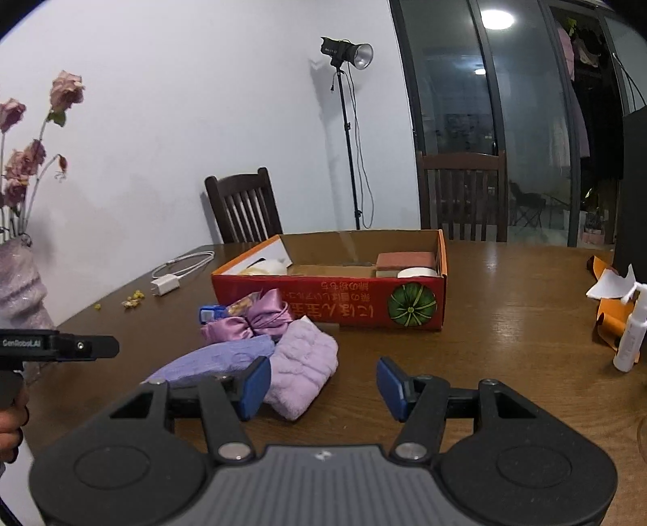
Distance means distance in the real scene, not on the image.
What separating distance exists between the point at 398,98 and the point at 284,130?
2.692 ft

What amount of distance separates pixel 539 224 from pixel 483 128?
31.19 inches

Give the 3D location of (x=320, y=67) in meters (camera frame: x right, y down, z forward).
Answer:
(-0.034, -1.549, 1.653)

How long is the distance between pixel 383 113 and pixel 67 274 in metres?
1.91

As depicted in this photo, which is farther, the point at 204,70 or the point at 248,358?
the point at 204,70

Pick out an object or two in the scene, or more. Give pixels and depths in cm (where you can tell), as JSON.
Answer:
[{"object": "brick-red block", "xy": [404, 259], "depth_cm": 49.1}, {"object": "spray bottle", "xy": [631, 336]}, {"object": "fluffy lilac towel", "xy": [303, 364], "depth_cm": 27.1}, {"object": "lavender knit cloth", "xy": [218, 362], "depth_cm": 27.1}, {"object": "red cardboard box", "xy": [336, 300], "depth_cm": 37.0}]

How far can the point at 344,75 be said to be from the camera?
1.58m

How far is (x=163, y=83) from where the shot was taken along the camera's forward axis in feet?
2.38

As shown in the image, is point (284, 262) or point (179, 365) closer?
point (179, 365)

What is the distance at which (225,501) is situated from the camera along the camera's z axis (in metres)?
0.04

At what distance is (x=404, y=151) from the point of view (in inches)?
69.83

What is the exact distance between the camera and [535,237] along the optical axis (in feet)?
5.87

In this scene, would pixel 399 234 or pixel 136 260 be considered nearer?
pixel 399 234

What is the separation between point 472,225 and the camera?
1253 millimetres

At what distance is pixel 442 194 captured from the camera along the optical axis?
1.25m

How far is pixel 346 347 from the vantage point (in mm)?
345

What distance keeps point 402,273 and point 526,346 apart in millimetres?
213

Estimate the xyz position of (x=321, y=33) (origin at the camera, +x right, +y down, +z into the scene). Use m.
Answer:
(-0.026, -1.828, 1.536)
